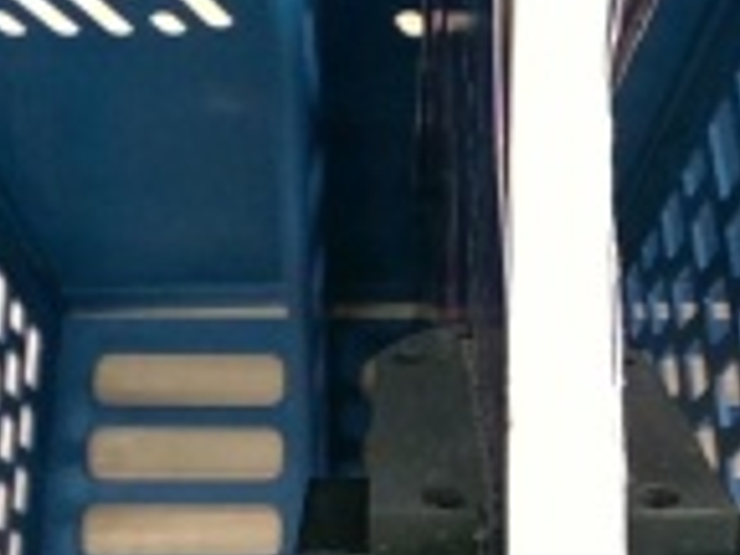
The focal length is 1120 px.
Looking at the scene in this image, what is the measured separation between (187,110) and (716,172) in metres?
0.119

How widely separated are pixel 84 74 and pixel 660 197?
13.5 cm

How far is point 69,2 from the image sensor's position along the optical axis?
0.228 metres

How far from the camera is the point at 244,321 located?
0.351 metres

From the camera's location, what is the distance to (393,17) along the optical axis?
23.3 centimetres

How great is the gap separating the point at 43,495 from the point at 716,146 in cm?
21.3

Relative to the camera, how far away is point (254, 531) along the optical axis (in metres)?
0.325

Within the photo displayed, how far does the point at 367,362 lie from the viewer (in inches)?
13.56

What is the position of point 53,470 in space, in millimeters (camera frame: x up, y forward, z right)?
(-57, 330, -93)

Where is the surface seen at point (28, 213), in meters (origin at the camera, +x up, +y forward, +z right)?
(0.016, 0.301, -0.090)

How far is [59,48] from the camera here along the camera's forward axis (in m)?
0.241

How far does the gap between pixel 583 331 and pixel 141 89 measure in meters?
0.197

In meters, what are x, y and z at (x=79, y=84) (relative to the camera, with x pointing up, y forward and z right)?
(0.042, 0.252, -0.063)

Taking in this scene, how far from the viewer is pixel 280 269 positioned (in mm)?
340

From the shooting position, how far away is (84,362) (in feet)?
1.133

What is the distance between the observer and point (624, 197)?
28.7cm
